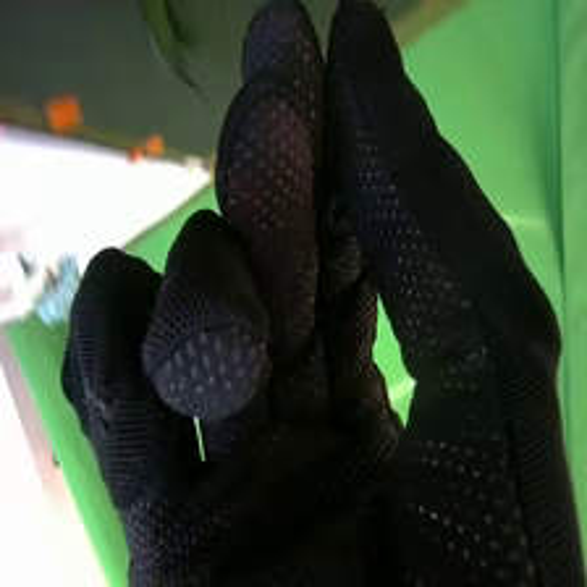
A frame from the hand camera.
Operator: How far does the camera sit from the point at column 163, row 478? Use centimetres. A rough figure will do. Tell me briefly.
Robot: About 9 centimeters from the camera.
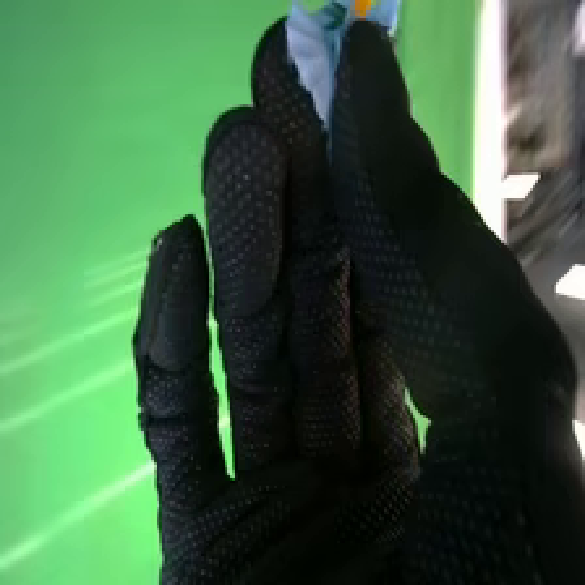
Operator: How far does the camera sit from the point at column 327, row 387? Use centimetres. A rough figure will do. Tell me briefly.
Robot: About 10 centimeters from the camera.
